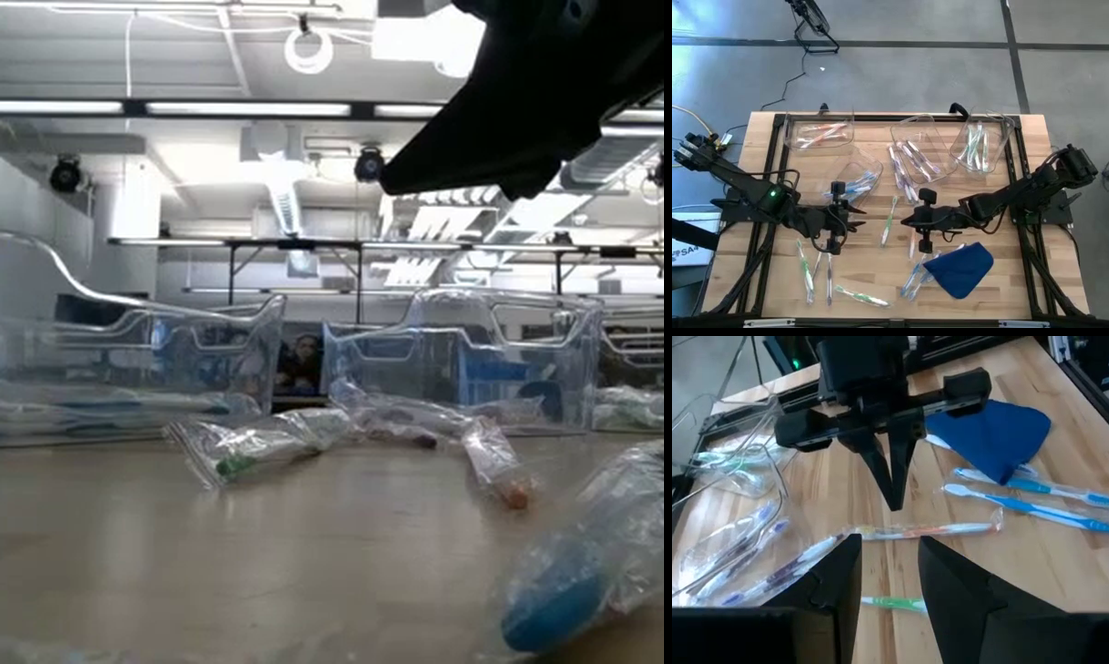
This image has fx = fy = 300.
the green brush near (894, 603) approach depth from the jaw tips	185 millimeters.
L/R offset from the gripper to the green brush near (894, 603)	24 millimeters to the right.
